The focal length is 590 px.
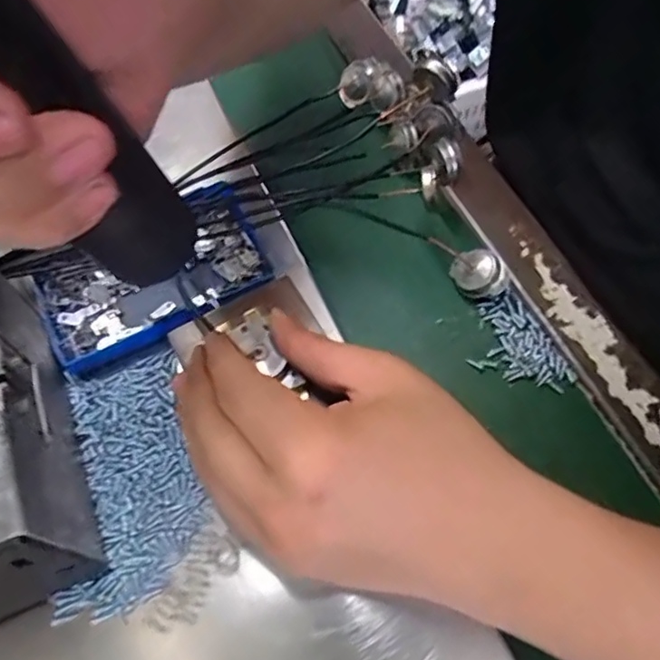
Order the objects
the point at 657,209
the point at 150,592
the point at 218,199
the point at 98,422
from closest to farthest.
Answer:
the point at 150,592 < the point at 98,422 < the point at 218,199 < the point at 657,209

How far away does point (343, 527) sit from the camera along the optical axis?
7.68 inches

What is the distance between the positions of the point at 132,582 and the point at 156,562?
0.012 metres

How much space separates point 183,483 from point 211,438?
2.66 inches

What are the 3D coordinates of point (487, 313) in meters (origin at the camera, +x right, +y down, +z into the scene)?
(0.086, -0.009, 0.326)

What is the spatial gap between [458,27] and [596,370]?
3.009ft

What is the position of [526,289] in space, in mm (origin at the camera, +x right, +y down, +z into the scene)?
(109, -22, 331)

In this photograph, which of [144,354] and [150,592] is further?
[144,354]

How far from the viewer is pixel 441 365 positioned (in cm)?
31.9

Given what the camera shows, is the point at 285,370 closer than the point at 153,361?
Yes

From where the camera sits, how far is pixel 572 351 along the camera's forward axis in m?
0.313

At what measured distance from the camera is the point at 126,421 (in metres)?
0.275

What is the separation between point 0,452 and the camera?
0.194 m

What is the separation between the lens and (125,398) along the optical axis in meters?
0.280

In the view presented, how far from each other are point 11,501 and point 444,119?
0.286 m

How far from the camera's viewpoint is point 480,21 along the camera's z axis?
3.422 feet

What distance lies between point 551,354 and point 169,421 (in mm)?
196

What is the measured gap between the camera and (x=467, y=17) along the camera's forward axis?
105.3 cm

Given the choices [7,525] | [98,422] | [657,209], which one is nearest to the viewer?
[7,525]

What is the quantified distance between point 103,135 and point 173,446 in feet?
0.579

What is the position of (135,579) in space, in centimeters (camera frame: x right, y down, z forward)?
(-8.1, 10.4, 24.7)

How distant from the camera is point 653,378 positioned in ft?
0.997
